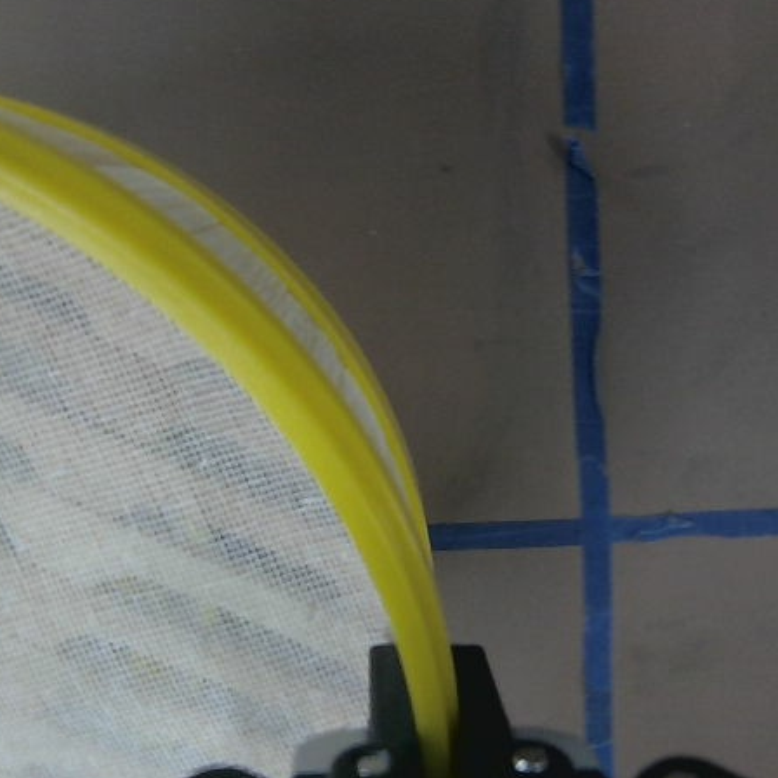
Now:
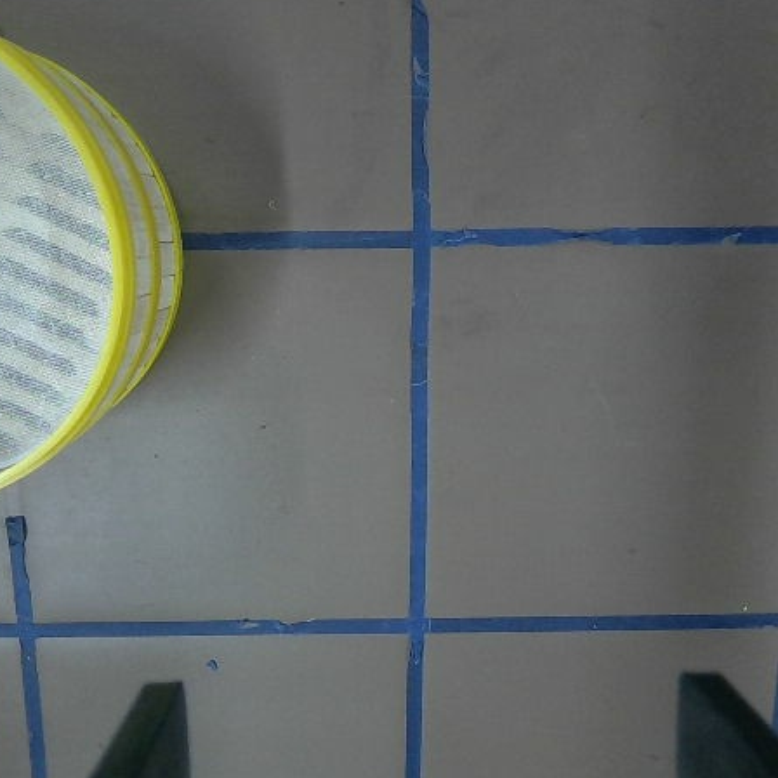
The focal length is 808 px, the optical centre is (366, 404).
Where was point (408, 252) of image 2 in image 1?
[576, 552]
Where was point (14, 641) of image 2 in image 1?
out of view
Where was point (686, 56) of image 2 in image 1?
out of view
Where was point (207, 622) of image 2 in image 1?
out of view
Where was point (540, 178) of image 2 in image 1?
out of view
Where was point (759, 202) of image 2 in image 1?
out of view
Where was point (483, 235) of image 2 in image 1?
[701, 522]
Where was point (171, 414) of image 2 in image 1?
out of view
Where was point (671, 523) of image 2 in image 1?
out of view
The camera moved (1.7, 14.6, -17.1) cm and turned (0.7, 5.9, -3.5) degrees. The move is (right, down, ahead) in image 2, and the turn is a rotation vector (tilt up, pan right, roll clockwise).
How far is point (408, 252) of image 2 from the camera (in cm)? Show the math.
Match in image 1: (576, 552)
Lens distortion: small
With the camera's turn undone = (576, 552) rotated by (-0.7, -5.9, 3.5) degrees = (480, 569)
Disparity in y = 569 - 252 = 317 px
Pixels from centre = 569 - 404 = 165 px
Depth = (focal length * move down - pixels from centre * move ahead) / disparity = (808 * 14.6 - 165 * (-17.1)) / 317 = (11796.8 - (-2821.5)) / 317 = 14618.3 / 317 = 46.1 cm
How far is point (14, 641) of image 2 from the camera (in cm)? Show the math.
Match in image 1: out of view, so can't triangulate
Depth by eye ~ 50.5 cm
